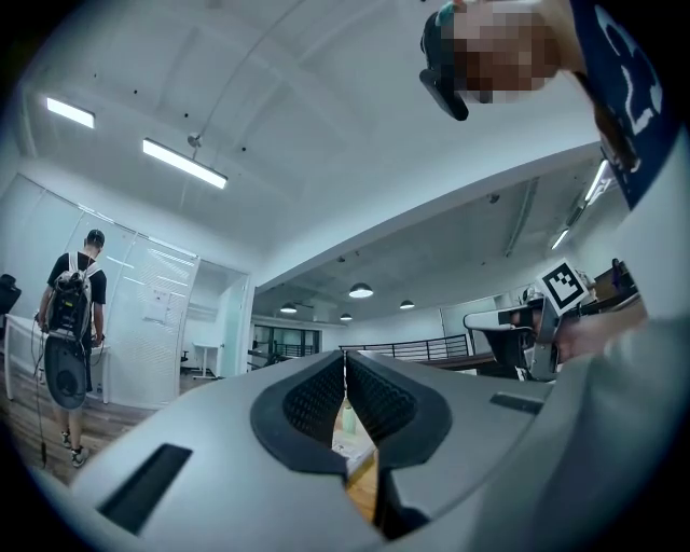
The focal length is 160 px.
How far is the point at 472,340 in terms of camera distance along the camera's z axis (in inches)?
206.19

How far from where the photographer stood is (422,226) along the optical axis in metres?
3.782

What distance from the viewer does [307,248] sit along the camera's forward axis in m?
2.119

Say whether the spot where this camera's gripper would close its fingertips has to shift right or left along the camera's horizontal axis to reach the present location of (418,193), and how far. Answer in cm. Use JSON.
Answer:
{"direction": "right", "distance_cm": 64.6}

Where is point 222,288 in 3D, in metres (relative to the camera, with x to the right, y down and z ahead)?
(-2.728, 0.295, 3.134)

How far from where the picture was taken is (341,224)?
5.974ft

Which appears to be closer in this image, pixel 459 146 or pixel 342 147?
pixel 459 146

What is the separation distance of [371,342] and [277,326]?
4.214m

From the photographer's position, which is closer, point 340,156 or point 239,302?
point 340,156

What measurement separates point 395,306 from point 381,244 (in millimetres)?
3523

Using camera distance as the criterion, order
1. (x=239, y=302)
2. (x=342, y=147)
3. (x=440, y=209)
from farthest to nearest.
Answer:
(x=239, y=302), (x=342, y=147), (x=440, y=209)

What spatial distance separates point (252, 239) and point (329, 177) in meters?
1.968

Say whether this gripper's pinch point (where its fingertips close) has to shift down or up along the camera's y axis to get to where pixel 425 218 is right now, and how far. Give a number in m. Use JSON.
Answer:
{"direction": "up", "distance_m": 0.575}

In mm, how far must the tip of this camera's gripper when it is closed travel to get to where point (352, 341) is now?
8287

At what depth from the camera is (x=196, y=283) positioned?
2.547 metres

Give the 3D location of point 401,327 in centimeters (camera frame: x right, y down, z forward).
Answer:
(245.5, 225.9, 666.6)

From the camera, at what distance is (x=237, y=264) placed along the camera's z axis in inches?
106.79

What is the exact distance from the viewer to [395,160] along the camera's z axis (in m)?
1.596

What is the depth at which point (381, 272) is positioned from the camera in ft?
19.246

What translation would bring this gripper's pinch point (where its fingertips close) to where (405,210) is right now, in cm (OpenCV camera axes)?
(52.3, -61.7, 120.6)

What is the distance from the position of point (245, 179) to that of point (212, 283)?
215.7cm

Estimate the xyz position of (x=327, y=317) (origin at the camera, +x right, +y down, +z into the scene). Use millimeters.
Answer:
(-706, 1691, 6347)

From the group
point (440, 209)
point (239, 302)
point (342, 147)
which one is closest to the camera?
point (440, 209)

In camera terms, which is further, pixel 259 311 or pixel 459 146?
pixel 259 311

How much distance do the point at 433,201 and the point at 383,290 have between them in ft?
20.387

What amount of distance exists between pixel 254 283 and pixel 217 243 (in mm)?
1024

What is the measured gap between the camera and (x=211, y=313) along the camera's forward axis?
3058 millimetres
